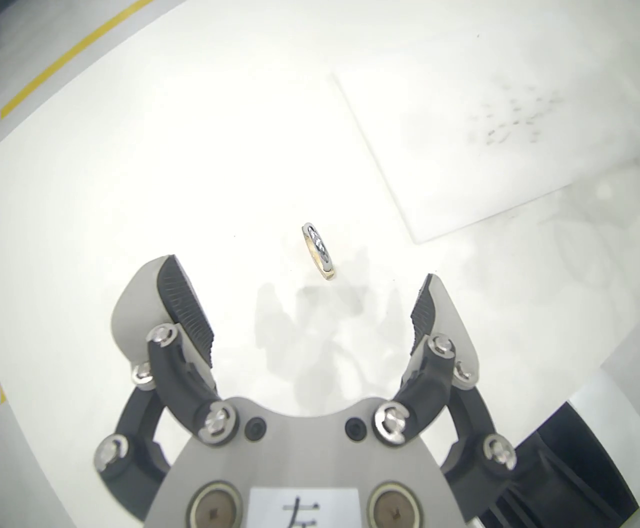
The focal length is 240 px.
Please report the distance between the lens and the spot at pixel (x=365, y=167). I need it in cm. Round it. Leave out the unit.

22

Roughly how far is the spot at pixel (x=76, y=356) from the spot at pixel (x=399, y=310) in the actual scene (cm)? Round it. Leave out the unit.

31

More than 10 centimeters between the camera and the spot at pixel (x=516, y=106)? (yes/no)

yes

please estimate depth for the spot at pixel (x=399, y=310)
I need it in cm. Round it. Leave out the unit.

21

